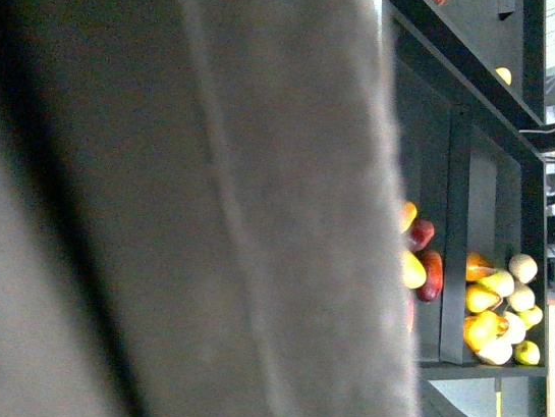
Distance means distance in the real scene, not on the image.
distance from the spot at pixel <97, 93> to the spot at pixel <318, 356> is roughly 64 millimeters
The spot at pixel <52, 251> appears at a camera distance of 79 millimeters.
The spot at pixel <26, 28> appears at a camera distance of 77 millimeters.
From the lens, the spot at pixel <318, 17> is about 66 millimeters away.
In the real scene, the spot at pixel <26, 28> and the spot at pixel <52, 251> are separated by 43 millimeters, point to point.
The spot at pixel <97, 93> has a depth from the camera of 75 millimeters.
